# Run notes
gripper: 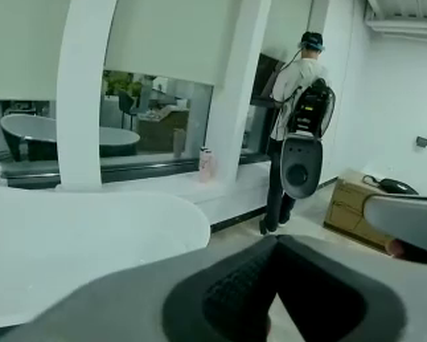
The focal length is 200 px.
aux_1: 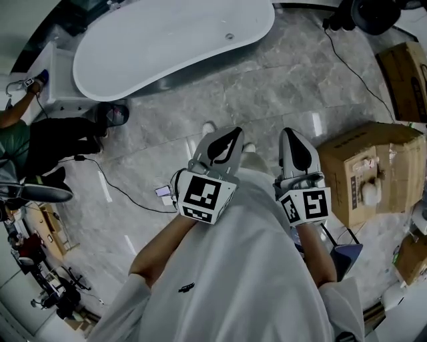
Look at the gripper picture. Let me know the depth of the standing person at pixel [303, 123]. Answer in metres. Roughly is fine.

1.3m

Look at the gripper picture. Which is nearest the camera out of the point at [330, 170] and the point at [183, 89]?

the point at [183, 89]

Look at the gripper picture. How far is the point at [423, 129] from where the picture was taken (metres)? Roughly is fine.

1.7m

